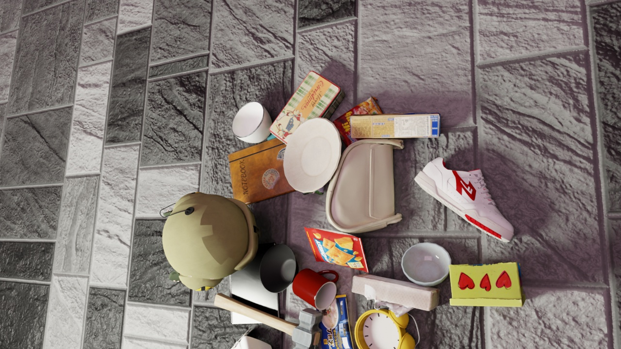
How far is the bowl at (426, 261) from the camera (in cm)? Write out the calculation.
Opposite edges: (401, 263), (451, 263)
Physical size ≈ 11.1 cm
Size in the image = 451 - 401 = 50 px
Focal length ≈ 450 px
Distance from the camera = focal length * physical size / size in the image = 450 * 11.1 / 50 = 99.9 cm
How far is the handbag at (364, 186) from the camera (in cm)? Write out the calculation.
Opposite edges: (364, 139), (364, 232)
Physical size ≈ 22.8 cm
Size in the image = 232 - 139 = 93 px
Distance from the camera = focal length * physical size / size in the image = 450 * 22.8 / 93 = 110.3 cm
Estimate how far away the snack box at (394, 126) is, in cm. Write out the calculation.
Opposite edges: (350, 126), (440, 125)
Physical size ≈ 21.4 cm
Size in the image = sqrt((440 - 350)^2 + (126 - 125)^2) = 90 px
Distance from the camera = focal length * physical size / size in the image = 450 * 21.4 / 90 = 107.0 cm
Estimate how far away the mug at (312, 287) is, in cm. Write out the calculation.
Opposite edges: (292, 289), (336, 289)
Physical size ≈ 10.9 cm
Size in the image = 336 - 292 = 44 px
Distance from the camera = focal length * physical size / size in the image = 450 * 10.9 / 44 = 111.5 cm
